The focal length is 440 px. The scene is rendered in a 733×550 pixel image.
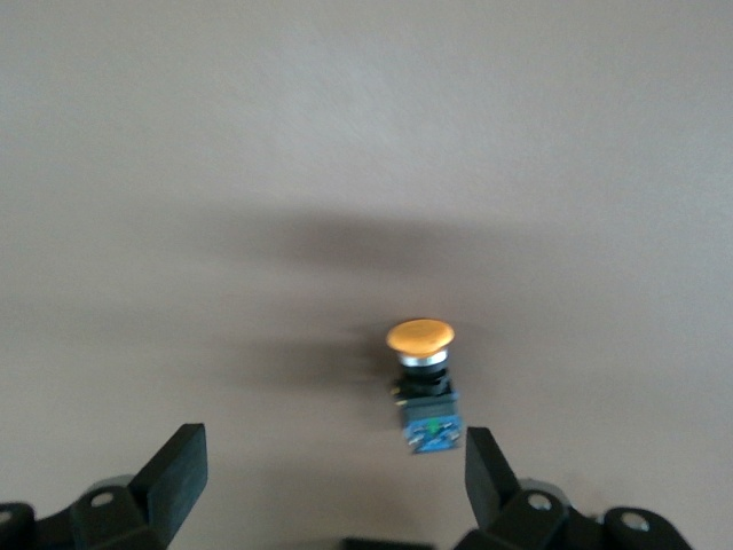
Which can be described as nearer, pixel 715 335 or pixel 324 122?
pixel 324 122

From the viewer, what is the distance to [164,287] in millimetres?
285

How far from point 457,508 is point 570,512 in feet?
0.804

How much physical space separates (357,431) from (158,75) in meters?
0.259

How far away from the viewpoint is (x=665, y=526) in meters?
0.096

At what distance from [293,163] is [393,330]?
0.401 ft

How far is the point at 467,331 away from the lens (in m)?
0.294

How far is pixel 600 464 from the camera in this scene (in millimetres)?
316

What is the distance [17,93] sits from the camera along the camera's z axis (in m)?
0.259

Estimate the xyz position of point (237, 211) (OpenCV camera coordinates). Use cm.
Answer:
(-8.2, -4.1, 27.5)

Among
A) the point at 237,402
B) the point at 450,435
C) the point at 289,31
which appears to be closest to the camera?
the point at 289,31

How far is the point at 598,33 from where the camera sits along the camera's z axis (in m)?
0.255

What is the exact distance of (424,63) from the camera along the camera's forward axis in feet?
0.845

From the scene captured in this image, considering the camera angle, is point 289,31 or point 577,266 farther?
point 577,266

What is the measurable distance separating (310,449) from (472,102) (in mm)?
252

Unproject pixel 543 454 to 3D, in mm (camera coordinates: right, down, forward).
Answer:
(124, 126, 314)

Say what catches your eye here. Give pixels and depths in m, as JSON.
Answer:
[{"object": "button", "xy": [420, 387], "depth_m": 0.280}]

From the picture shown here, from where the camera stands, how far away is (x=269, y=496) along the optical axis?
0.319m
